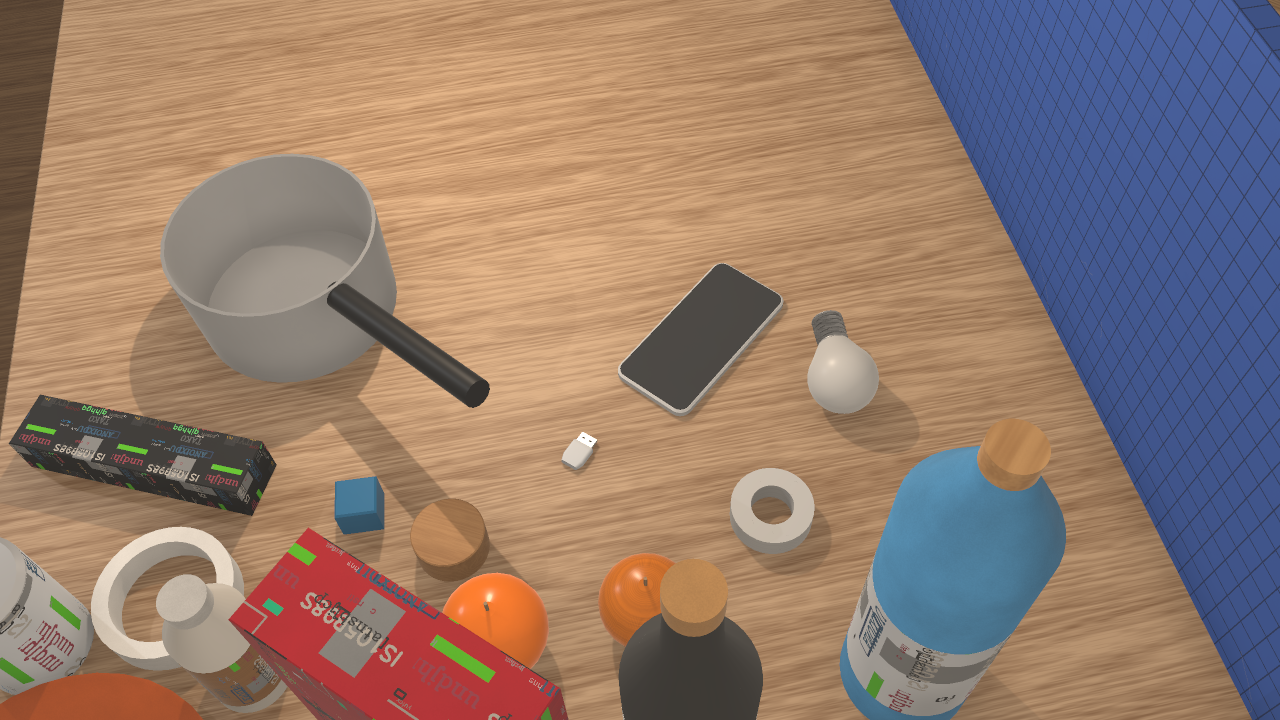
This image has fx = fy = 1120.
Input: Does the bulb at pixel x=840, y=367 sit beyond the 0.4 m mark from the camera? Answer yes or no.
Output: Yes.
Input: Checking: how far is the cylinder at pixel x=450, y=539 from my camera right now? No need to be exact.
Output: 0.81 m.
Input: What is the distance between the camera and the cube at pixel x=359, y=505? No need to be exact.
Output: 0.82 m.
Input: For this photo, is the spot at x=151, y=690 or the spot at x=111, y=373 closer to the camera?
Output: The spot at x=151, y=690.
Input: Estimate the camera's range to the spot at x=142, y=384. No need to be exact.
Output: 0.92 m.
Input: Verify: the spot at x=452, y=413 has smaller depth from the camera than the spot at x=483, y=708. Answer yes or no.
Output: No.
